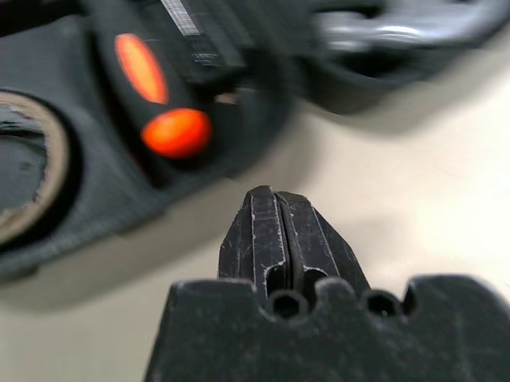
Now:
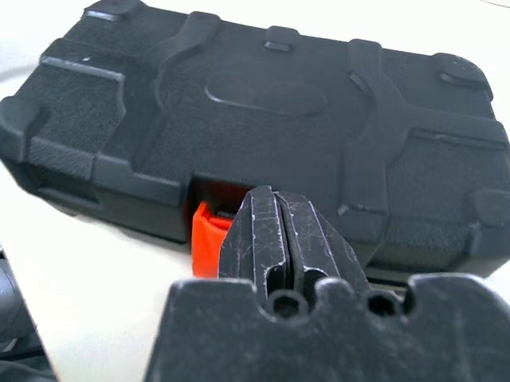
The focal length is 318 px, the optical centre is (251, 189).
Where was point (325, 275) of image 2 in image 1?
on the gripper
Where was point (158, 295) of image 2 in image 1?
out of view
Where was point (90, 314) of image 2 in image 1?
out of view
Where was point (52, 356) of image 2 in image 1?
out of view
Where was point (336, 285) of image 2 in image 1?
on the gripper
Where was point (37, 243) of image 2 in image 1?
out of view
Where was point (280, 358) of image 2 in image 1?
on the gripper
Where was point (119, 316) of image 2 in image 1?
out of view
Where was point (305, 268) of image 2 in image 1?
on the gripper
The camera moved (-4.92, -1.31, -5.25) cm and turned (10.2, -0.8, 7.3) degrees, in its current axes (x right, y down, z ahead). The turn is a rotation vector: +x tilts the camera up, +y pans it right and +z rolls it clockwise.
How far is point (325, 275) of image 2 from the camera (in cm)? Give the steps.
In image 1: it moves with the camera, so can't triangulate
Depth ≈ 6.0 cm
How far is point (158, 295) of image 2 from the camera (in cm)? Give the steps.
In image 1: out of view, so can't triangulate
Depth ≈ 15.7 cm
